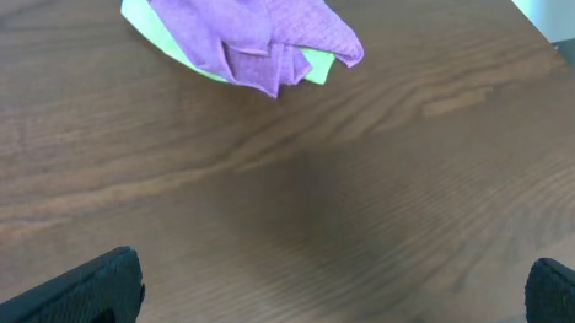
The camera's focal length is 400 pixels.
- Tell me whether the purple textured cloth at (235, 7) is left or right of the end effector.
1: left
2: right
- 1
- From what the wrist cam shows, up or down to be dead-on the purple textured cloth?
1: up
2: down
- 1
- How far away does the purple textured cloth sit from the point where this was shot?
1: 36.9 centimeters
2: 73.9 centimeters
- 1
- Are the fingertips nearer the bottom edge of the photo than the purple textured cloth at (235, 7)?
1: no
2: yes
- 2
